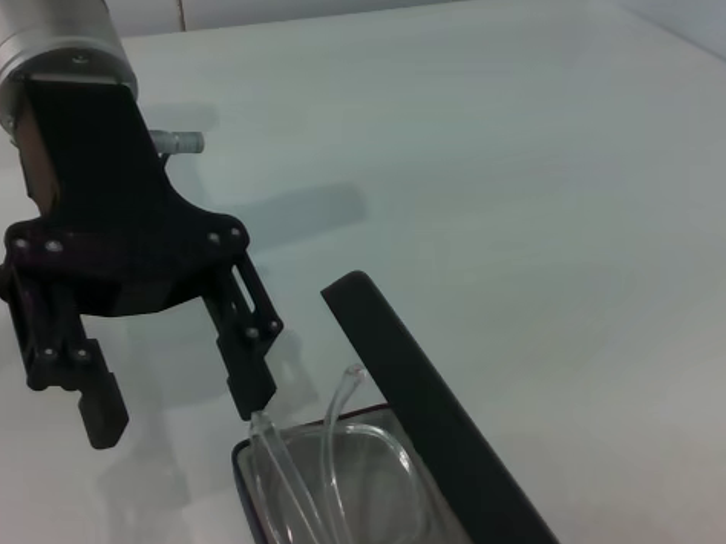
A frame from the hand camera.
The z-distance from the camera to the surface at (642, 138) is 57.5 centimetres.
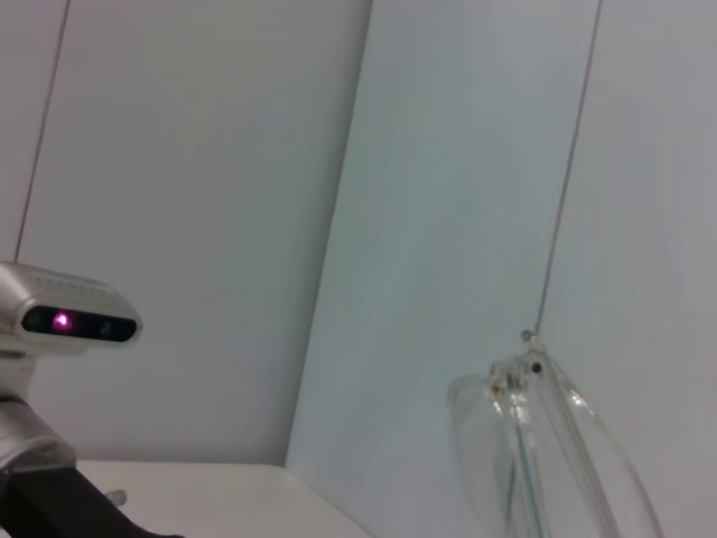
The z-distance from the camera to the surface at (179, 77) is 82.3 centimetres.
